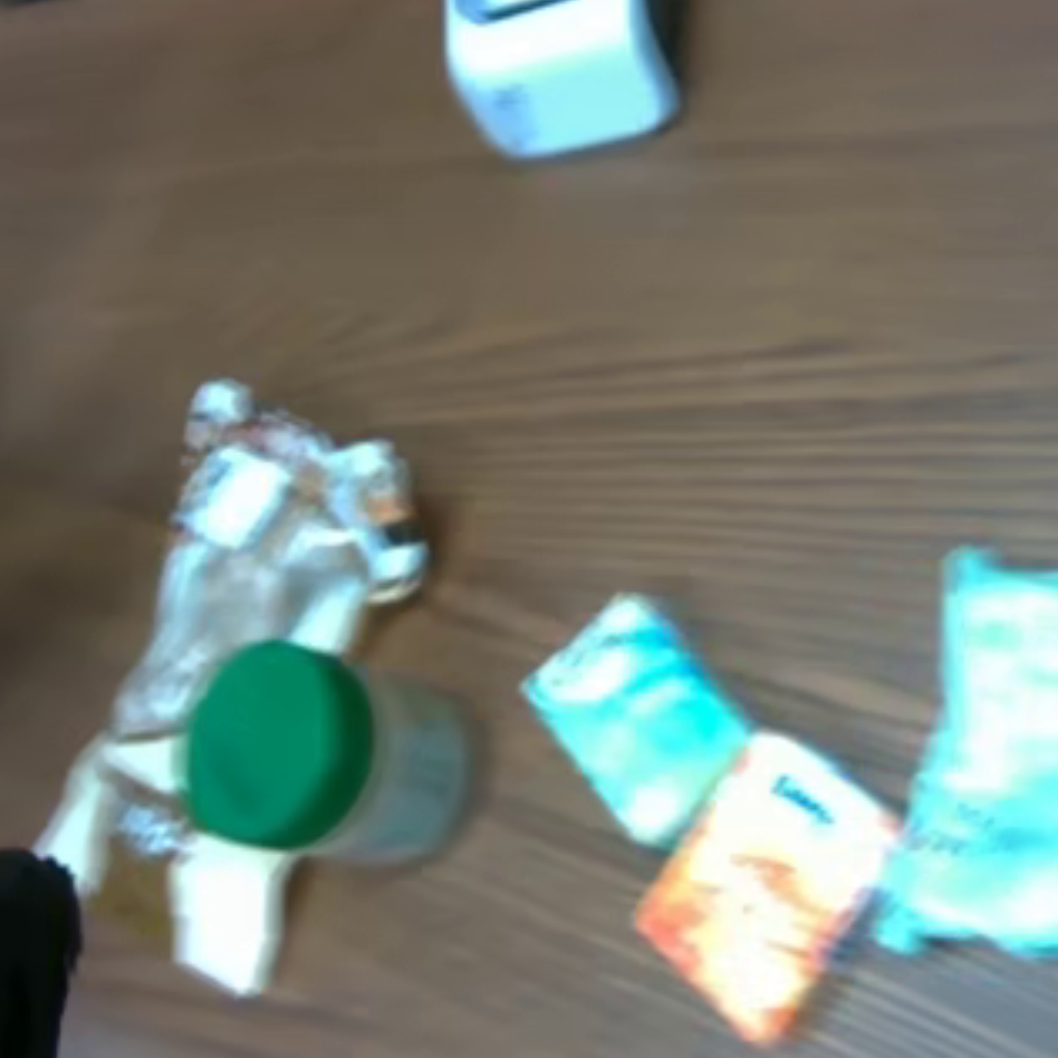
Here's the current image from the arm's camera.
the jar at <326, 741> distance from the orange snack bag at <751, 905> ... 14 cm
gripper opening for the jar at <326, 741> ... 6 cm
depth to the orange snack bag ... 31 cm
the orange snack bag span across ... 5 cm
